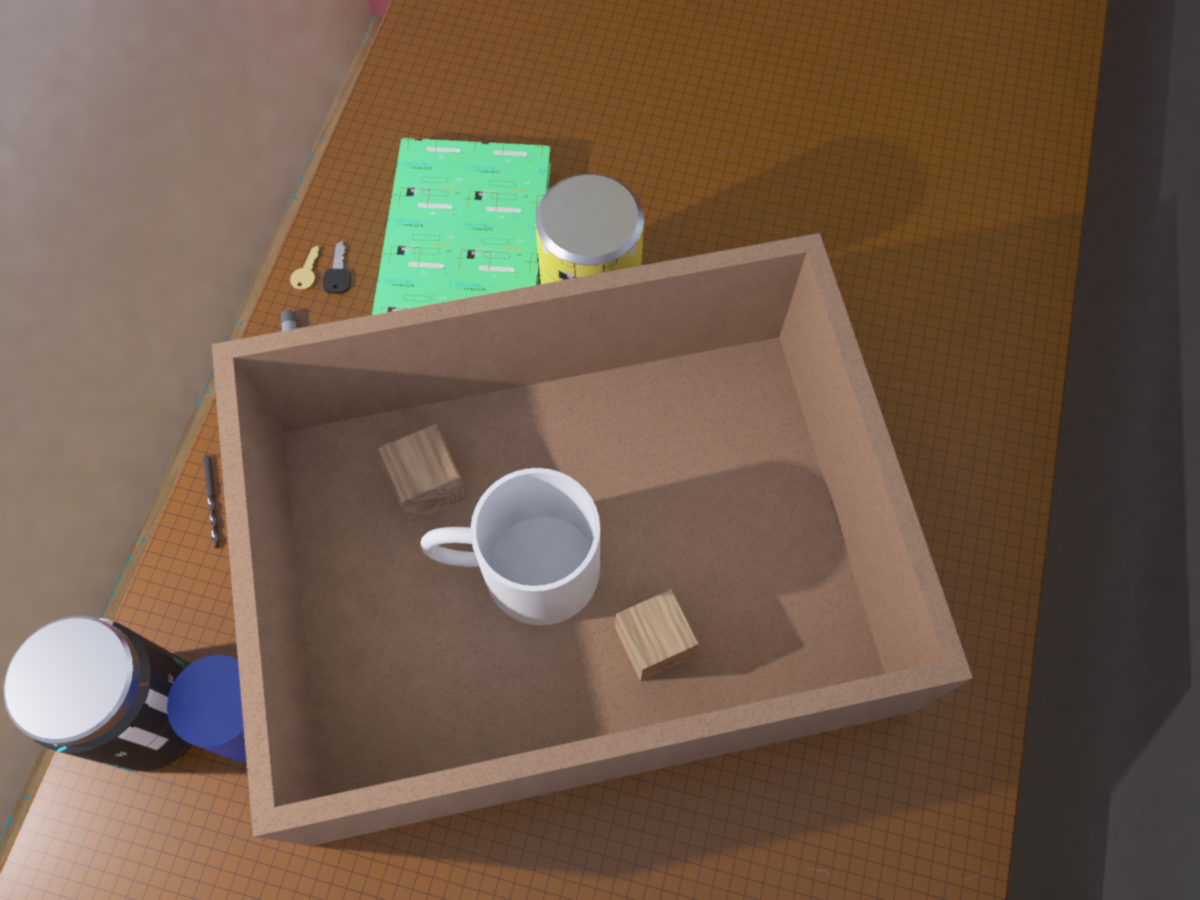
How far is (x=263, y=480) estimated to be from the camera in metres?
0.69

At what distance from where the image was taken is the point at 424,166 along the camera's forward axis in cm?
85.3

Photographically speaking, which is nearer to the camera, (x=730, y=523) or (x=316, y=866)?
(x=316, y=866)

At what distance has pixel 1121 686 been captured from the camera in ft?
2.45

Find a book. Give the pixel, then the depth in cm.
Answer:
[461, 222], 83.3 cm

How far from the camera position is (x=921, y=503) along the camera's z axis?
0.77 metres

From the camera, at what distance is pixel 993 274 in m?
0.84

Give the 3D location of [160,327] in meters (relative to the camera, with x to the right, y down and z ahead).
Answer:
(-0.552, -0.154, 1.350)

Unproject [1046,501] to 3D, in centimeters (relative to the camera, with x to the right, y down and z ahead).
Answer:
(31.9, 3.7, 76.7)

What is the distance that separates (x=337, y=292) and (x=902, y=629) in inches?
19.04

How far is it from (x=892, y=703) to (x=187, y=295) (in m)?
1.10

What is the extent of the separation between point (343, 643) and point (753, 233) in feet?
1.45

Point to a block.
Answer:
[422, 472]

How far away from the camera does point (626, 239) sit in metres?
0.72

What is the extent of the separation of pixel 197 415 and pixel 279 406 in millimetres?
809

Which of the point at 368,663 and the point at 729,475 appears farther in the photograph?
the point at 729,475

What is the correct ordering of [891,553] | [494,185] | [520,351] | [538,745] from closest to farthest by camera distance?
[891,553] < [538,745] < [520,351] < [494,185]

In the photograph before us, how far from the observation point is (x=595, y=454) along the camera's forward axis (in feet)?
2.55

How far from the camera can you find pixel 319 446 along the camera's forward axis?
0.78 m
